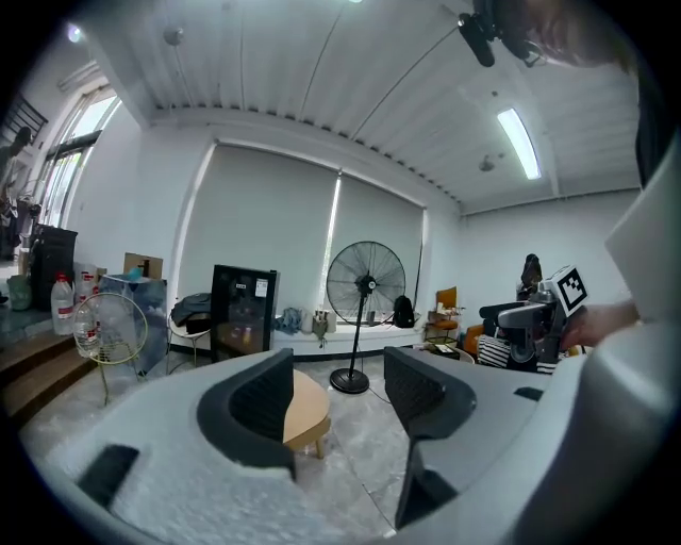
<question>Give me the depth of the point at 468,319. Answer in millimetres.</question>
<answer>around 2570 millimetres</answer>
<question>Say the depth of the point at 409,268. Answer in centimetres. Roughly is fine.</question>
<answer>around 271 centimetres</answer>
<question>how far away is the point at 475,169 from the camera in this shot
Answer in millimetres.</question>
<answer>around 1773 millimetres</answer>
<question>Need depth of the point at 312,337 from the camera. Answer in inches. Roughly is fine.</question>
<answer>around 71 inches</answer>
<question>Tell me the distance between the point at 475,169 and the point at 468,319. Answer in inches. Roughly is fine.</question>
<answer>around 105 inches</answer>
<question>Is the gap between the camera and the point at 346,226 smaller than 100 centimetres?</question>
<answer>no</answer>
